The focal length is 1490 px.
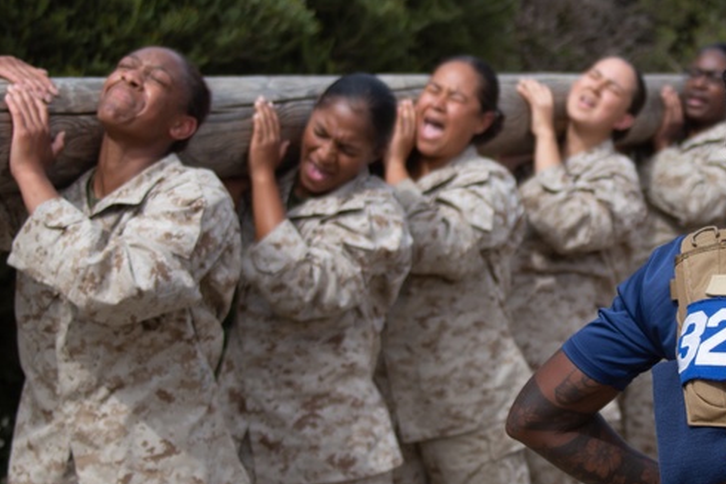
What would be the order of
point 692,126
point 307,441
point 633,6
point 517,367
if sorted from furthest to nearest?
point 633,6 → point 692,126 → point 517,367 → point 307,441

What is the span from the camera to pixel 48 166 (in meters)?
4.05

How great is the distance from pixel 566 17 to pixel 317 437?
1123 cm

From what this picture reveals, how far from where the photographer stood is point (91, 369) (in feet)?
12.7

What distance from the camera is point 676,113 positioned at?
704 cm

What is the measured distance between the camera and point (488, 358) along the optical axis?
5152mm

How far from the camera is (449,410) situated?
505 centimetres

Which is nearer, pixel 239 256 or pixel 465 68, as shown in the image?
pixel 239 256

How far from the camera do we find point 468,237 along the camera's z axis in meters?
4.94

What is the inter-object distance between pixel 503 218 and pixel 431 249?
33 cm

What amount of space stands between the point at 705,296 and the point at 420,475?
2.82 m

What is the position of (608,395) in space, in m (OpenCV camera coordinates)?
(0.47, 0.30, 2.82)

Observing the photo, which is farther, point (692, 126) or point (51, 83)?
point (692, 126)

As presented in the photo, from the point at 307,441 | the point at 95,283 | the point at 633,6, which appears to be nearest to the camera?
the point at 95,283

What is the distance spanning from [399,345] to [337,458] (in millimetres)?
804

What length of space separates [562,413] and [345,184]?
1.94 m

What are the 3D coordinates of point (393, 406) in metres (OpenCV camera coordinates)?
(0.11, 0.57, 5.13)

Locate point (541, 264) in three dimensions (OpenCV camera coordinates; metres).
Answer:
(0.72, 0.09, 5.98)

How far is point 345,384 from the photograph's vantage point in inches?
178

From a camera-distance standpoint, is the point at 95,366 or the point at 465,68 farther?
the point at 465,68

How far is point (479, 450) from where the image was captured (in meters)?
5.07

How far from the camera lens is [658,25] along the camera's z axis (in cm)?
1640

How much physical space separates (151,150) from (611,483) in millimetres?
1823
